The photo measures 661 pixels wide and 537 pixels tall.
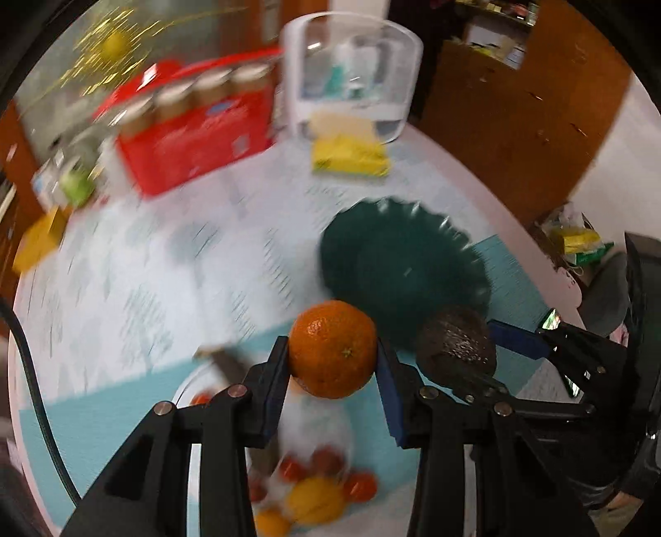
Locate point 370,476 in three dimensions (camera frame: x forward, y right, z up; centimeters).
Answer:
(18.6, 4.0, -18.8)

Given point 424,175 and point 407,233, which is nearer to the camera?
point 407,233

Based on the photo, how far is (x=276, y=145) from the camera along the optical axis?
472 millimetres

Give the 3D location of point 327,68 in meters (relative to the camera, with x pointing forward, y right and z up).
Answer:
(0.400, -0.002, 0.447)

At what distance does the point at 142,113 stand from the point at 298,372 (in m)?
0.405

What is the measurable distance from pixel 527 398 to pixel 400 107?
0.564 metres

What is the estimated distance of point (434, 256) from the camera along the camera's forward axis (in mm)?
339

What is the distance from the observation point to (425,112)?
1.721 metres

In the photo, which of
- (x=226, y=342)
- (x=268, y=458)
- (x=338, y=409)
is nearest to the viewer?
(x=268, y=458)

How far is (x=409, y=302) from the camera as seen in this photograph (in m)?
0.301

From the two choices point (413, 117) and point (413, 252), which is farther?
point (413, 117)

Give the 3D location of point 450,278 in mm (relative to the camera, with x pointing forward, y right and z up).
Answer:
(321, 167, 2)

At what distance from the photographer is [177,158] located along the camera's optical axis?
1.108 feet

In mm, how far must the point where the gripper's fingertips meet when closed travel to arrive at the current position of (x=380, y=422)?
162

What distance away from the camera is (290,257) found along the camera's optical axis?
1.074 ft

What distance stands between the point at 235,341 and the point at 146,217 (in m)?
0.291

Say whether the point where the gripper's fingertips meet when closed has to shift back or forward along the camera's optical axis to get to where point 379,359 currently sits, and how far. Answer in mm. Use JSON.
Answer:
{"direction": "back", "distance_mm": 21}

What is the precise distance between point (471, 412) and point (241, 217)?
36.9cm

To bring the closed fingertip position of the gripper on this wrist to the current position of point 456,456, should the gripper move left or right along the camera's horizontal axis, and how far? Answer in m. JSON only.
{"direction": "right", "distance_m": 0.033}

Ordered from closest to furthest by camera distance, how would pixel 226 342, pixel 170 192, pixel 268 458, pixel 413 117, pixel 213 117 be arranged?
pixel 268 458 < pixel 226 342 < pixel 213 117 < pixel 170 192 < pixel 413 117

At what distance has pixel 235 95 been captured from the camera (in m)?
0.314

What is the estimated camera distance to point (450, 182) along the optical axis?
1.503 feet

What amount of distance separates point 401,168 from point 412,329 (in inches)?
13.35

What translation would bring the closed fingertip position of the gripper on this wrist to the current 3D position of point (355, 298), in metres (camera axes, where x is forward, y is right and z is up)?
(0.162, 0.030, 0.014)

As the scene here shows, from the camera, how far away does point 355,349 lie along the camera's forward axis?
105 mm

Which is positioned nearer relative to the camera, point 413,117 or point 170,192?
point 170,192

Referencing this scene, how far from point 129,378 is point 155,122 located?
36.3 centimetres
